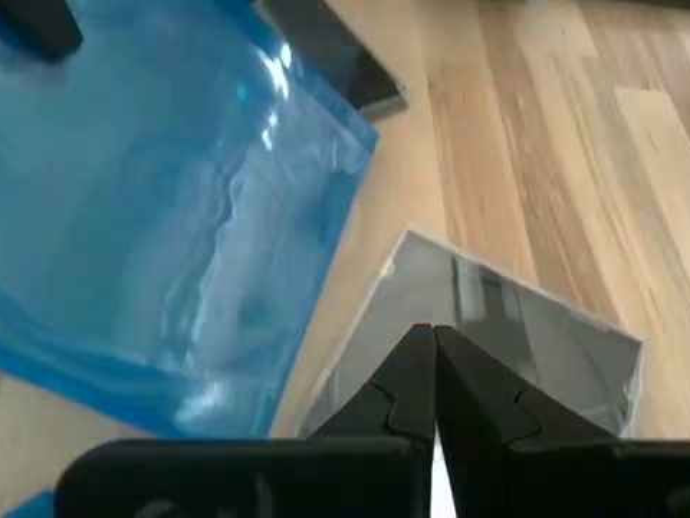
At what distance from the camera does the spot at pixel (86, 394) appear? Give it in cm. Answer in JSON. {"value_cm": 14.8}
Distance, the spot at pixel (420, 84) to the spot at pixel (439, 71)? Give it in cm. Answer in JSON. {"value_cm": 1.9}
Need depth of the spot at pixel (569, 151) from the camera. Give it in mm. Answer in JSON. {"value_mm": 266}
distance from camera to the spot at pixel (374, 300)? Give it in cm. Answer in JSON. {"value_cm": 20.3}
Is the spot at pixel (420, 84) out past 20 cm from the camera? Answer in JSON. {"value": true}
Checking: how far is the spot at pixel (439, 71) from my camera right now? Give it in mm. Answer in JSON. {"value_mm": 289}
